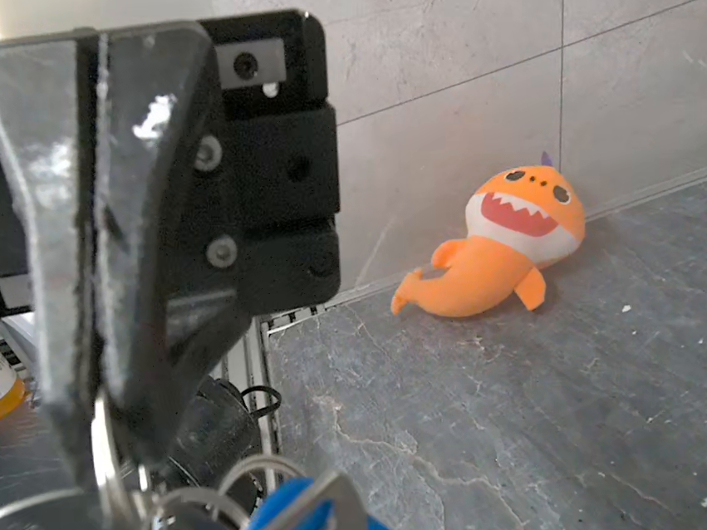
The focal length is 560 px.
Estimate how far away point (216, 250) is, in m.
0.128
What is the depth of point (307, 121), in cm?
13.6
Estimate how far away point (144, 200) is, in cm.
8.5
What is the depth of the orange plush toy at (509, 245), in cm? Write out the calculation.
Real size ≈ 18.6 cm
Edges: (452, 316), (564, 178)
Apparent size = √((564 − 452)² + (316 − 178)²) = 178 px
Depth = focal length × real size ÷ apparent size = 560 × 18.6 ÷ 178 = 58.5 cm
